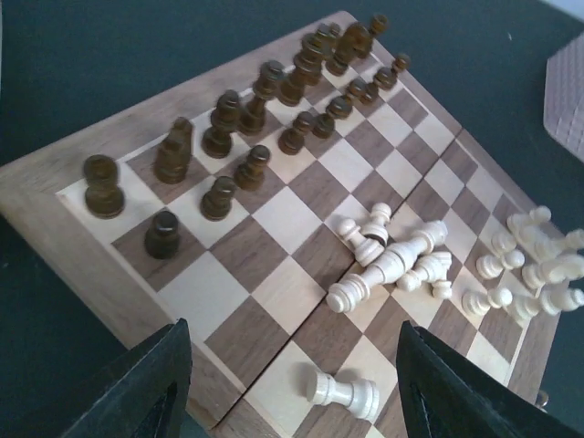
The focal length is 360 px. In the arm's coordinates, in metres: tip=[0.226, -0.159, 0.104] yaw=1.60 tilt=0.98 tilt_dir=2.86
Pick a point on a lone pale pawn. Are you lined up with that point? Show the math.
Lone pale pawn: pixel (345, 395)
Going straight down, the gripper lands at: (227, 365)
Error right in the image ≈ 0.052 m
Error up in the image ≈ -0.012 m
Image right, in the arm's axes = (cos(yaw), sin(yaw)) = (cos(1.60), sin(1.60)) = (-0.029, 1.000)
Image up, in the arm's axes = (-sin(yaw), cos(yaw)) = (-1.000, -0.029)
Move = error right × image right + error up × image up = 0.052 × (-0.029, 1.000) + (-0.012) × (-1.000, -0.029) = (0.010, 0.052) m
New position = tip + move = (0.226, -0.159) + (0.010, 0.052) = (0.236, -0.107) m
Length of the move = √(0.010² + 0.052²) = 0.053 m
Lined up (within 0.02 m)? 0.053 ≥ 0.02, so no
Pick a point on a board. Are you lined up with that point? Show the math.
Board: pixel (284, 219)
Going straight down, the gripper lands at: (227, 365)
Error right in the image ≈ 0.024 m
Error up in the image ≈ 0.076 m
Image right, in the arm's axes = (cos(yaw), sin(yaw)) = (cos(1.60), sin(1.60)) = (-0.029, 1.000)
Image up, in the arm's axes = (-sin(yaw), cos(yaw)) = (-1.000, -0.029)
Move = error right × image right + error up × image up = 0.024 × (-0.029, 1.000) + 0.076 × (-1.000, -0.029) = (-0.077, 0.022) m
New position = tip + move = (0.226, -0.159) + (-0.077, 0.022) = (0.149, -0.137) m
Length of the move = √((-0.077)² + 0.022²) = 0.080 m
Lined up (within 0.02 m)? 0.080 ≥ 0.02, so no
